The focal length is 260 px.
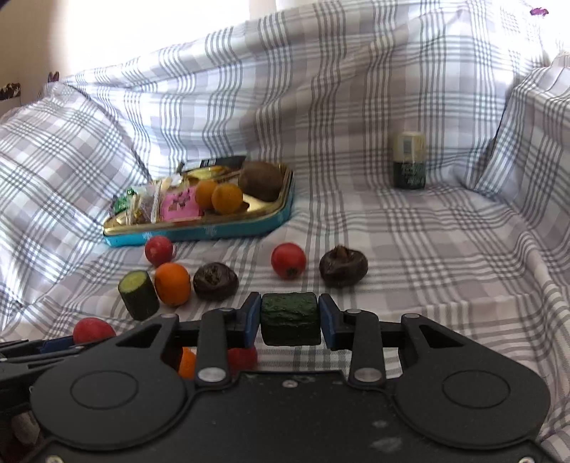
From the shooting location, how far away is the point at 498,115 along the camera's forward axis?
300mm

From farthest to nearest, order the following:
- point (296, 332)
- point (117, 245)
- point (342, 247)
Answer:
point (117, 245), point (342, 247), point (296, 332)

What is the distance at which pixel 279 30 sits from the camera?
1.109 ft

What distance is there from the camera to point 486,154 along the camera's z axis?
334 mm

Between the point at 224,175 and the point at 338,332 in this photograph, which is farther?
the point at 224,175

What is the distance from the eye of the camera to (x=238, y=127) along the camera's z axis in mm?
419

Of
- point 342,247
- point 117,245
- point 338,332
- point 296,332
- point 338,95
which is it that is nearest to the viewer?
point 338,332

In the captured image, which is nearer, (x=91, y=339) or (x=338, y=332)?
(x=338, y=332)

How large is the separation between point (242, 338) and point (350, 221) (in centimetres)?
25.3

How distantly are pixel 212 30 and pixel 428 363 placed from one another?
0.550 metres

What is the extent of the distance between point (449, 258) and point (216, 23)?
0.533 metres

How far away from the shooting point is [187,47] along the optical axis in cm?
35.8

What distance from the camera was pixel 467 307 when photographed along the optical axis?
0.590 feet

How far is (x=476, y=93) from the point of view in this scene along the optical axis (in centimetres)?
30.0

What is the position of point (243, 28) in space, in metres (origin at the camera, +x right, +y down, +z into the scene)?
(-0.082, -0.348, 0.348)

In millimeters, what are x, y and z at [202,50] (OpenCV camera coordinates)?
(-154, -316, 361)

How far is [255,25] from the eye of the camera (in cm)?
34.3

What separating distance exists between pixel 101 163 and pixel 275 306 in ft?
1.613

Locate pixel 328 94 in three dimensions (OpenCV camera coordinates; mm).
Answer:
(59, -225, 385)

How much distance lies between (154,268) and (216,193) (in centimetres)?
11.5

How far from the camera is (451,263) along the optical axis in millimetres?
231

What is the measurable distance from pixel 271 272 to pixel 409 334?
19.4 cm

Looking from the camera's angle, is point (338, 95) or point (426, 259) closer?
point (426, 259)
